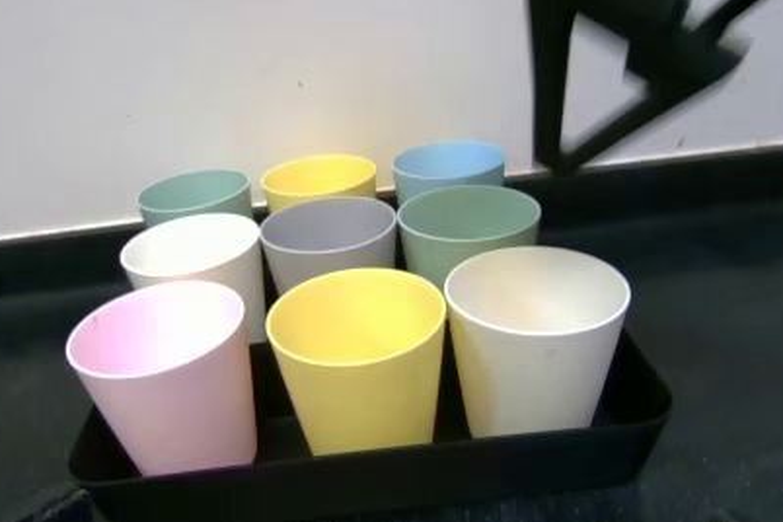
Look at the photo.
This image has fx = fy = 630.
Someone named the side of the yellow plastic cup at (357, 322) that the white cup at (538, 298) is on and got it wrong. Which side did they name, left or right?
Left.
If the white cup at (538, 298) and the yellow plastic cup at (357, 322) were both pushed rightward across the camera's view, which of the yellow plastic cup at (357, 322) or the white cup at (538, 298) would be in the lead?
The white cup.
